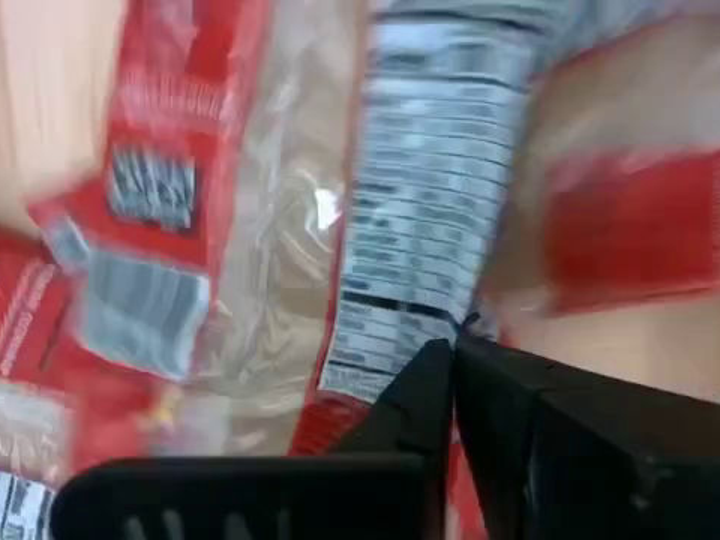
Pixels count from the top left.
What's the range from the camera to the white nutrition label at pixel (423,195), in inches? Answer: Approximately 5.0 in.
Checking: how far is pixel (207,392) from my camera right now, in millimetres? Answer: Its depth is about 168 mm.
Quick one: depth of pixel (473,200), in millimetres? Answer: Maybe 125 mm.
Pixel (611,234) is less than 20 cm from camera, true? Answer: yep
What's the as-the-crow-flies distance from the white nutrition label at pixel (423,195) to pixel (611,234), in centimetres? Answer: I'd say 5.6 cm.
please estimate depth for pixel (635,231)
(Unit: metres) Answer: Its depth is about 0.129 m.
